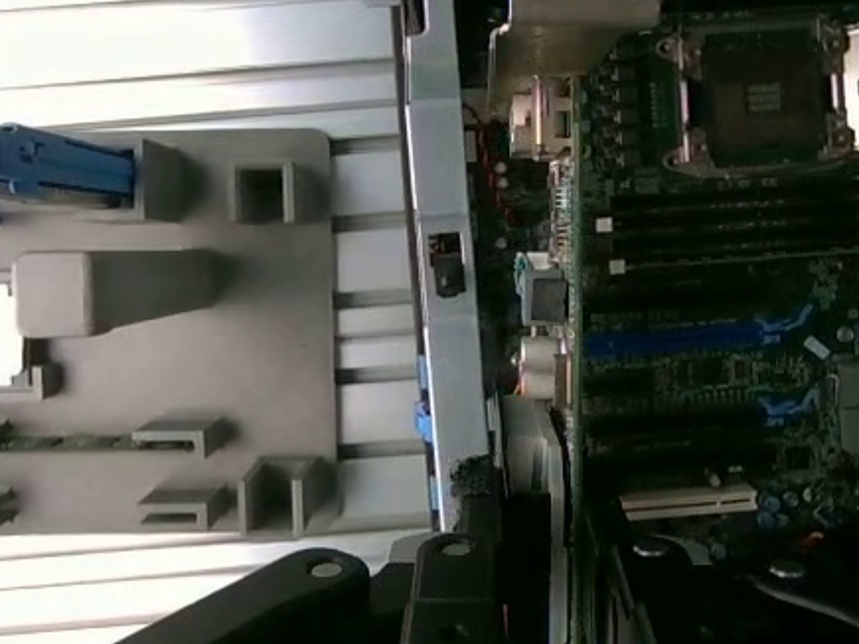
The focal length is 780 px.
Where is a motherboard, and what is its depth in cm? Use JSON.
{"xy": [808, 326], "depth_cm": 39.0}
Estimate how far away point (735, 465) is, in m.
0.390
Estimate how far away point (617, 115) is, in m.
0.381
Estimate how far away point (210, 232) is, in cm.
39.8
